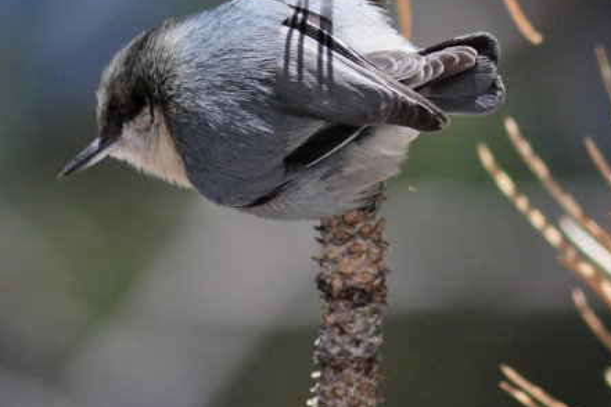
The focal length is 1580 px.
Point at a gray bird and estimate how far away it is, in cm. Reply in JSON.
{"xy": [284, 98], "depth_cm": 30.6}
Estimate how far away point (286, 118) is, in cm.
30.9
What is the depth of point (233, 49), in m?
0.310
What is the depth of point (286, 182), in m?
0.318
